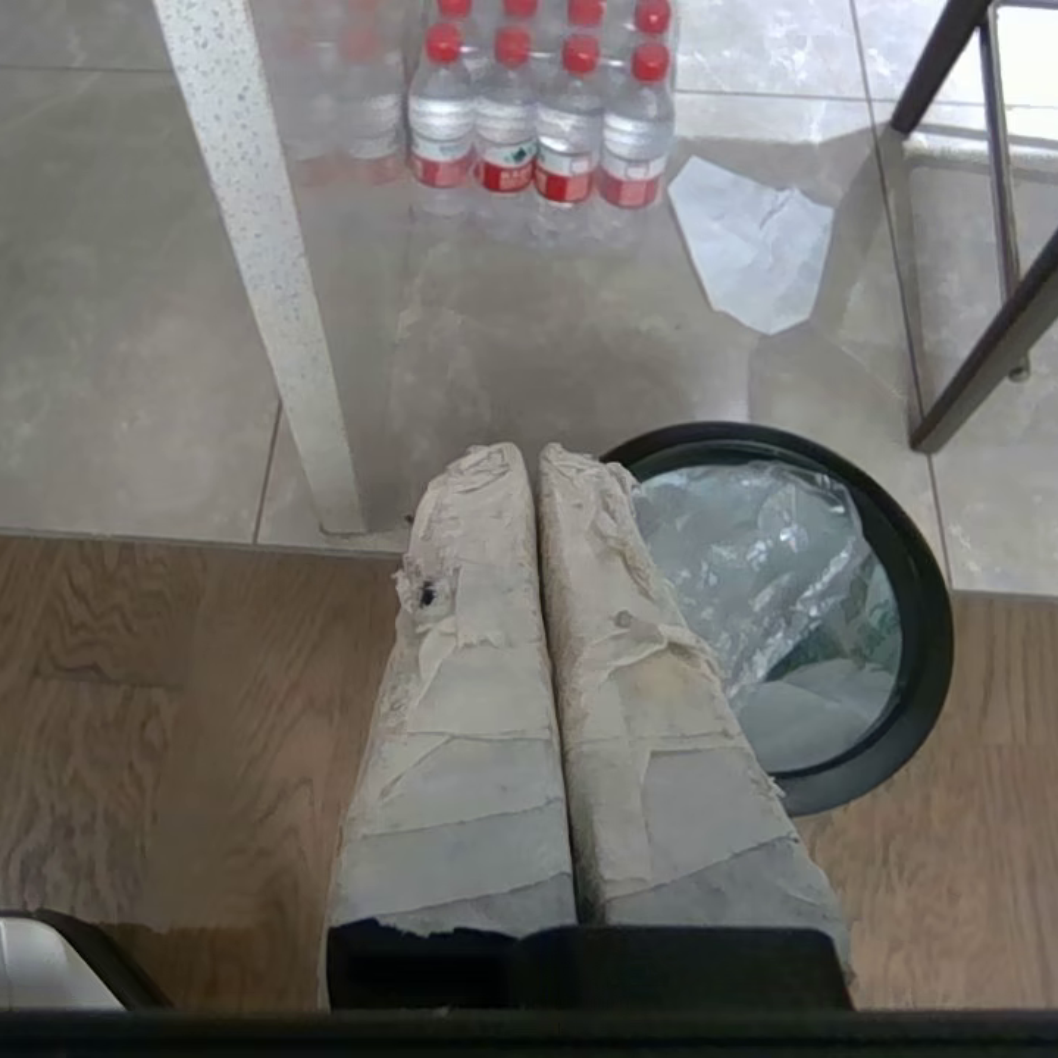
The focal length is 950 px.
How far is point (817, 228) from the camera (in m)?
1.025
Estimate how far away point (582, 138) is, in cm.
88.2
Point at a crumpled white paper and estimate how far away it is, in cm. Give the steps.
Location: (751, 243)
Opposite edges: (679, 228), (822, 274)
Size in the image = √((822 - 679)² + (274 - 228)²) = 150 px
Actual size ≈ 15.8 cm
Distance from the camera = focal length × actual size / size in the image = 950 × 15.8 / 150 = 100.1 cm
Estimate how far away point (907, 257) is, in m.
1.004
